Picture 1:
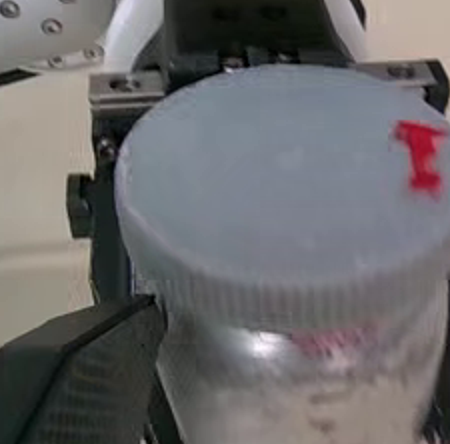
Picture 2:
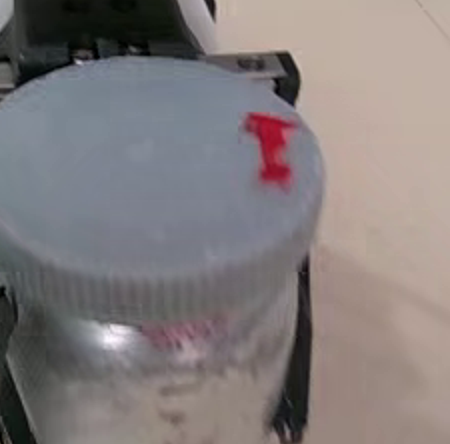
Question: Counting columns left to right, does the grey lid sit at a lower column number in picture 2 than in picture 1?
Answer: yes

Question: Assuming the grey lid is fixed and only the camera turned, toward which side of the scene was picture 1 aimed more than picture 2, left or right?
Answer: left

